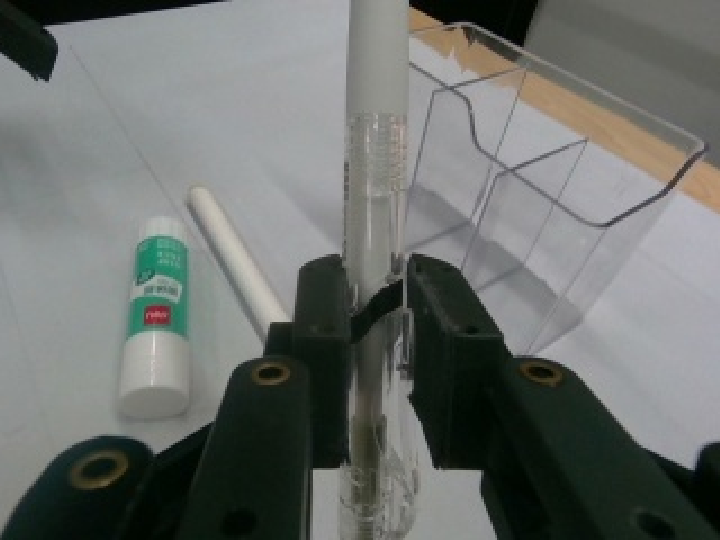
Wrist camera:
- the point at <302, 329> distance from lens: 7.8 cm
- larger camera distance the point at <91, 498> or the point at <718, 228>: the point at <718, 228>
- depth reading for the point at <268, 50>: 43.5 cm
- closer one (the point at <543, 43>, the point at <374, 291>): the point at <374, 291>
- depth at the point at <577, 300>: 21.2 cm
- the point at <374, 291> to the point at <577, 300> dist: 14.1 cm
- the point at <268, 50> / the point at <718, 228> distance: 37.1 cm
